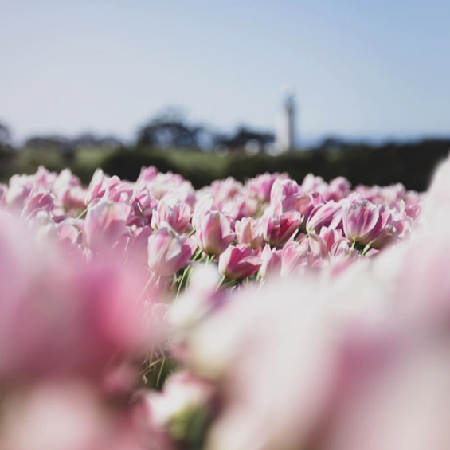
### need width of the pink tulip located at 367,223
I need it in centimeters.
~6.5 cm

